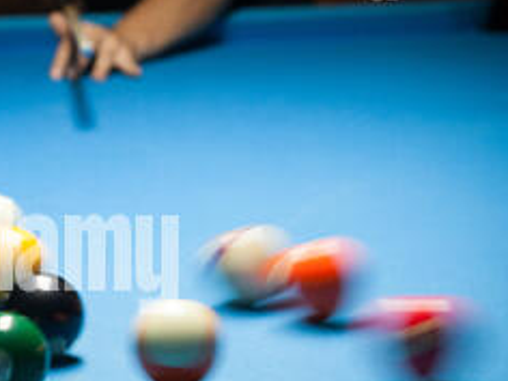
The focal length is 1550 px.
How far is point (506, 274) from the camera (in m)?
1.142
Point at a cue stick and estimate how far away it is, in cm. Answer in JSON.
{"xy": [76, 67], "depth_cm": 183.3}
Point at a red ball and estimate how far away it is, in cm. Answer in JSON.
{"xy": [422, 332], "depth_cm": 97.4}
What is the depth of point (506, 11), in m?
1.979
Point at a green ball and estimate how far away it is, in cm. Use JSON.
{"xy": [3, 354], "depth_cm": 94.3}
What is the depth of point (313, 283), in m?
1.065
